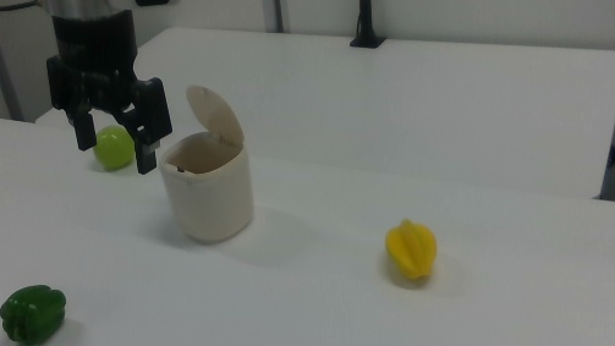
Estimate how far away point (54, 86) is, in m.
0.78
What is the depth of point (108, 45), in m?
0.69
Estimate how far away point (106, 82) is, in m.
0.73
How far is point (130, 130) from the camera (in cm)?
73.9
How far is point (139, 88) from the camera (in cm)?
70.0
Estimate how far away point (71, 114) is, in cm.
78.9
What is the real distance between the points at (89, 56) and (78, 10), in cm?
4.7
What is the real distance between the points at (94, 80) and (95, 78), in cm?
0.3
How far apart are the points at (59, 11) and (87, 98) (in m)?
0.11
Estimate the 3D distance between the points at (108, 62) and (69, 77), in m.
0.09
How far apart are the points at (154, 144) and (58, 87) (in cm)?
12.6
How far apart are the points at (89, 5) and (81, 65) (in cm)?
6.2
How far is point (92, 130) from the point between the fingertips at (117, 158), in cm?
4.8
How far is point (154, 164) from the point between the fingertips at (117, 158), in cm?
5.7
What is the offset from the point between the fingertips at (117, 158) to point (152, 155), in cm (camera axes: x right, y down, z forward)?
4.3, 0.0, -4.1
